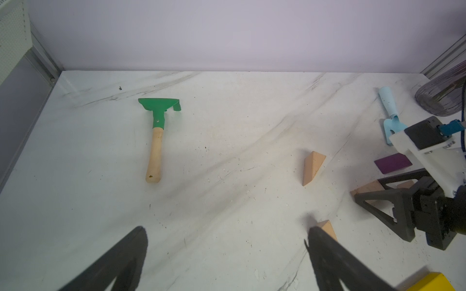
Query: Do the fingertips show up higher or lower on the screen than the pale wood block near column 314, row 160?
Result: Lower.
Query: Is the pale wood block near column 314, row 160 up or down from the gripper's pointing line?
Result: Down.
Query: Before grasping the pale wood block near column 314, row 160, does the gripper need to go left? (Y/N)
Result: N.
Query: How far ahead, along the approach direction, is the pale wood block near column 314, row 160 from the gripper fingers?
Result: 18.9 centimetres.
